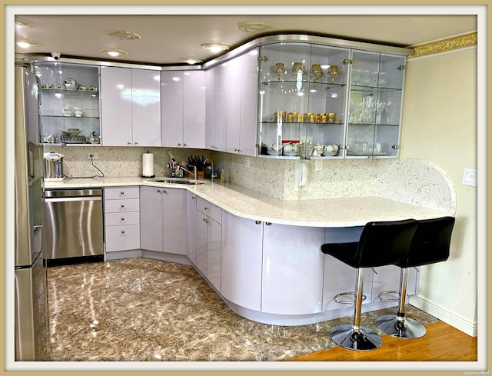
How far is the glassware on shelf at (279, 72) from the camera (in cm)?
329.3
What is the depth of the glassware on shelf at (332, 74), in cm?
339.6
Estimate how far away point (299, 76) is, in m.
3.287
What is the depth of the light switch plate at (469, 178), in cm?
306.6
